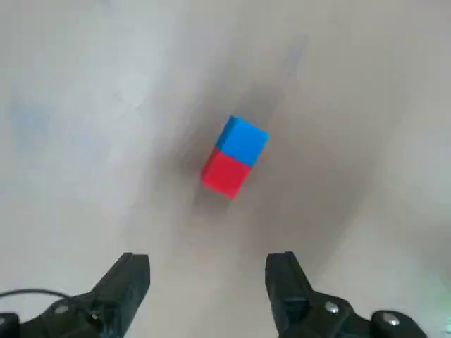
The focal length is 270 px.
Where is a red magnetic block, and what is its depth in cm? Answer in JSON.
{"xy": [224, 174], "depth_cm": 25.4}
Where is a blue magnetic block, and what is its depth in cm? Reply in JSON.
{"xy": [242, 140], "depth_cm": 24.9}
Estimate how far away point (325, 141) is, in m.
0.303
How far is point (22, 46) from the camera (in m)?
0.228
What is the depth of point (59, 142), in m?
0.252
